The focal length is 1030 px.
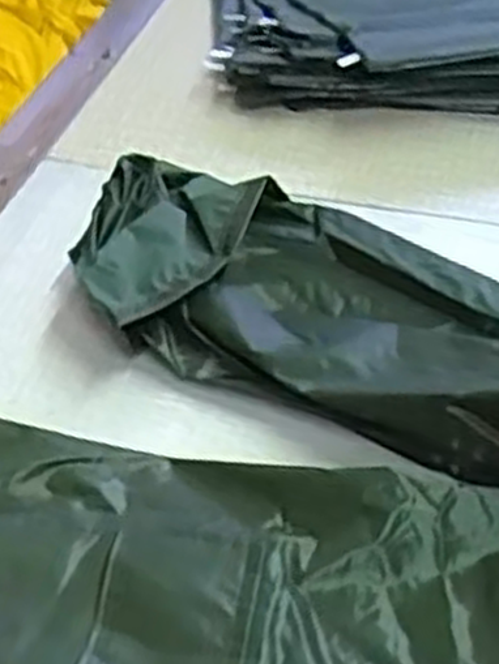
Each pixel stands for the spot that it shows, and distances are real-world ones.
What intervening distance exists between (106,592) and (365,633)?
0.368ft

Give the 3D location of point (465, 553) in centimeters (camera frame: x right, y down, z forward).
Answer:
(9.6, 9.8, 46.0)

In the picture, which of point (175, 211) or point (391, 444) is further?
point (175, 211)

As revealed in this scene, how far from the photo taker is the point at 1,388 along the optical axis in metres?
0.553

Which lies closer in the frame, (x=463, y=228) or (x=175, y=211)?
(x=175, y=211)

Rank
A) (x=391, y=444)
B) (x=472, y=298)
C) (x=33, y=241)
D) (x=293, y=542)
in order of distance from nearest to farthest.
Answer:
(x=293, y=542), (x=391, y=444), (x=472, y=298), (x=33, y=241)

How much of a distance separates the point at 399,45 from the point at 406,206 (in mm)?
147

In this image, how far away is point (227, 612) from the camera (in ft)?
1.445

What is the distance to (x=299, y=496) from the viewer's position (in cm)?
48.3

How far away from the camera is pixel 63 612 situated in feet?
1.472

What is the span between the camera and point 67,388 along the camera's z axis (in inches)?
21.86

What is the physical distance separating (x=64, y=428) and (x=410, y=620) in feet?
0.630

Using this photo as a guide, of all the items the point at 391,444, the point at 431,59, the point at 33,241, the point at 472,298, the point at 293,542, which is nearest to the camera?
the point at 293,542

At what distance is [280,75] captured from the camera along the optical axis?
76.6 cm

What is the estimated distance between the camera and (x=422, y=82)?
2.502ft

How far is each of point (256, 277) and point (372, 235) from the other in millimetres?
74

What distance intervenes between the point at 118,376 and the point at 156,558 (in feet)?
0.448

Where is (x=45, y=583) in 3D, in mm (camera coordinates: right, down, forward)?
(-90, 111, 460)

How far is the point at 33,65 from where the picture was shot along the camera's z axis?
1437mm

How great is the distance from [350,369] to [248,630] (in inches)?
5.91

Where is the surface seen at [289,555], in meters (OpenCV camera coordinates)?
(0.018, 0.098, 0.459)

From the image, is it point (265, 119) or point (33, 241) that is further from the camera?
point (265, 119)

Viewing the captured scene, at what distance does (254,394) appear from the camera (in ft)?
1.798
